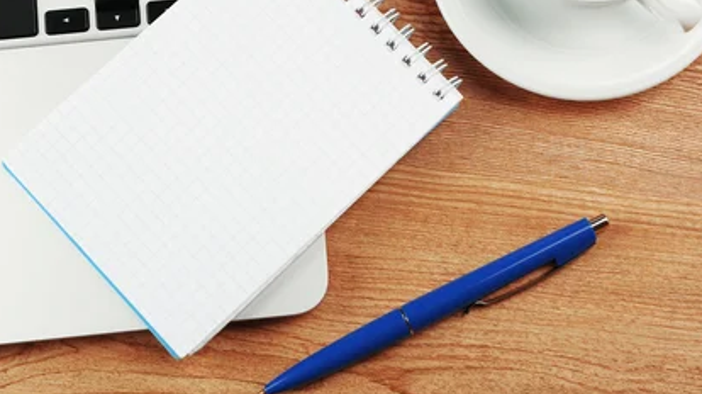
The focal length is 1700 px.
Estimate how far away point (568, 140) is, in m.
0.65
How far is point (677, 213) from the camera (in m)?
0.65
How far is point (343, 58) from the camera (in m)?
0.63
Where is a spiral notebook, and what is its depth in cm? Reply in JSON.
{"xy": [233, 131], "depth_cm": 62.6}
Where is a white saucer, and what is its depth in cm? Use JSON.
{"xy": [551, 22], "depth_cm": 64.3}
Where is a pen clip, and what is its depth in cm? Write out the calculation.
Location: (514, 289)
Edges: (462, 313), (560, 265)
Size in the image = √((560 − 462)² + (313 − 265)²) = 109 px
Physical size ≈ 4.2 cm
Distance = focal length × physical size ÷ size in the image = 1700 × 4.2 ÷ 109 = 65.5 cm
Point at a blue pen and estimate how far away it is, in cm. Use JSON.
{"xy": [445, 304], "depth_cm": 63.9}
